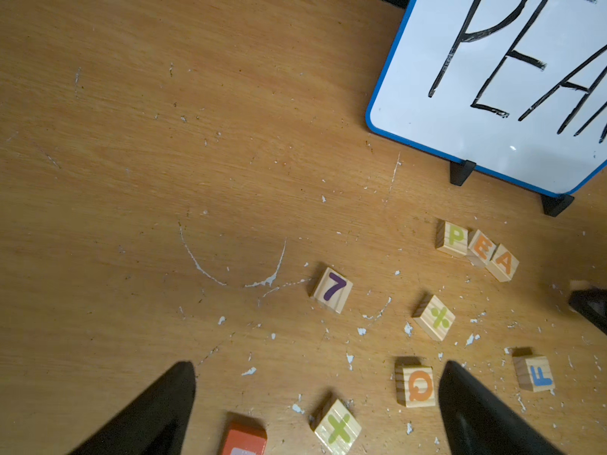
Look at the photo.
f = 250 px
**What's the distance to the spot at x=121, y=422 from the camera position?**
roughly 0.067 m

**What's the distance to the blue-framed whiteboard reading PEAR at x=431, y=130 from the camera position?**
roughly 0.296 m

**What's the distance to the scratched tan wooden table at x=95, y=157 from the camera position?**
roughly 0.235 m

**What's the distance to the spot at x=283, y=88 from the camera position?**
roughly 0.310 m

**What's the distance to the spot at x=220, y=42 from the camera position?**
roughly 0.310 m

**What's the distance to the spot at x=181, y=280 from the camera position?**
roughly 0.220 m

